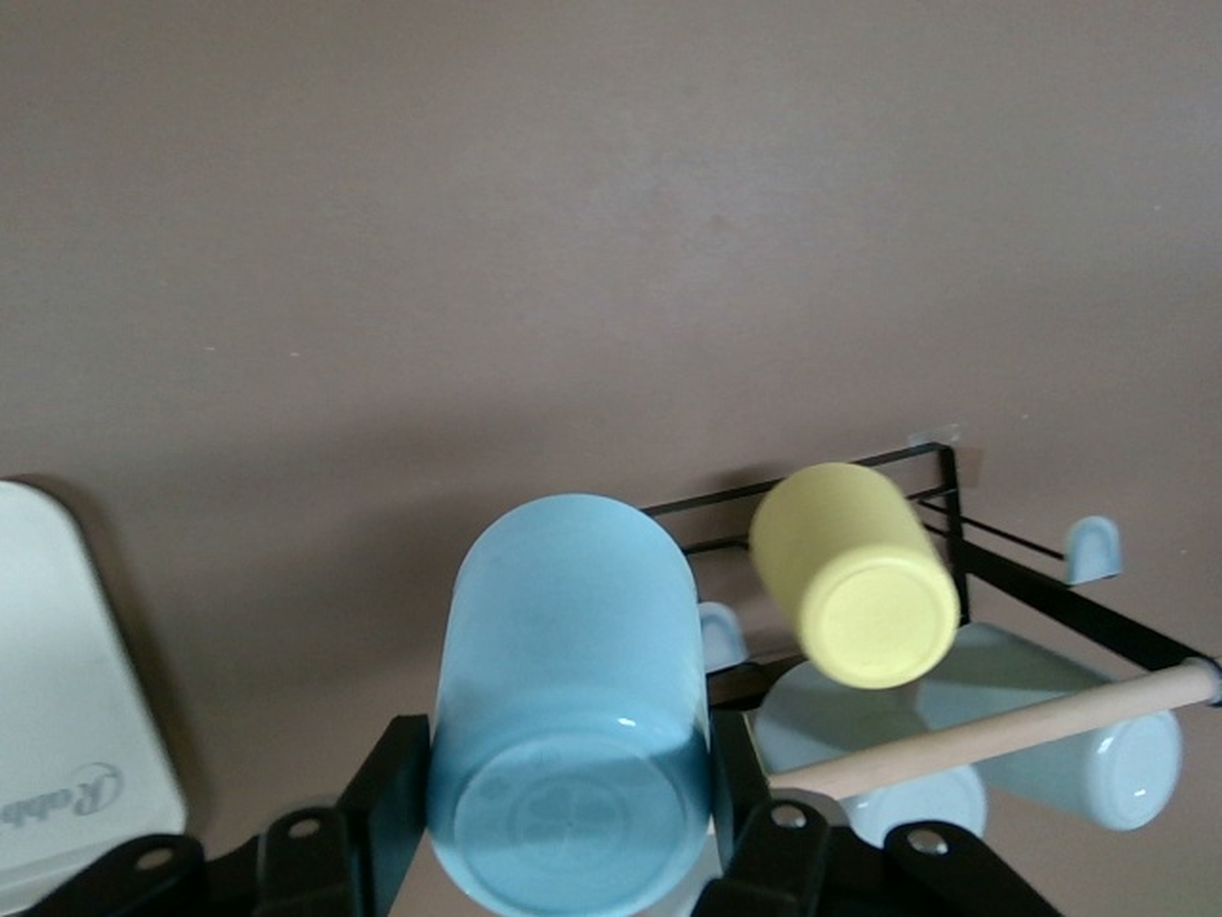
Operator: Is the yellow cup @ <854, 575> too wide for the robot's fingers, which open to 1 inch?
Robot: Yes.
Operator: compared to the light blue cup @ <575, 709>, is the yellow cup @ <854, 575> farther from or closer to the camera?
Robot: farther
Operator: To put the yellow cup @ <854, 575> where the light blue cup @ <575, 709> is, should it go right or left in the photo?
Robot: left
